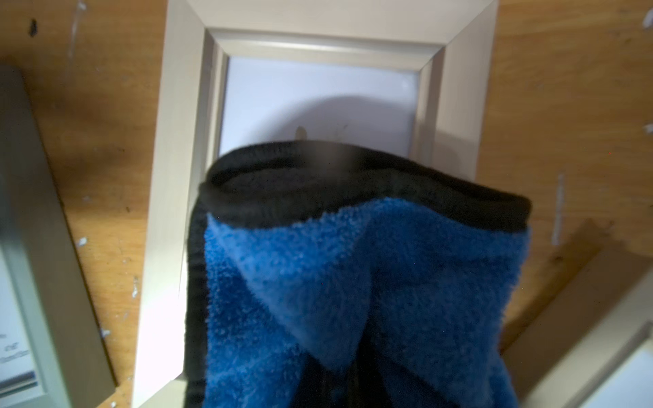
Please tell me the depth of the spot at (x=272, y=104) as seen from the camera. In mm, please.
117
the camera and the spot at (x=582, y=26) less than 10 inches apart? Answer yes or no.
yes
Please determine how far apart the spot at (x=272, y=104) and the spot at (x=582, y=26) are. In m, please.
0.15
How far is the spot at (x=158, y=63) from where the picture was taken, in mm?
127
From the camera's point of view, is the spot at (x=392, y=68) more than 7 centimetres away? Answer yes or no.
yes
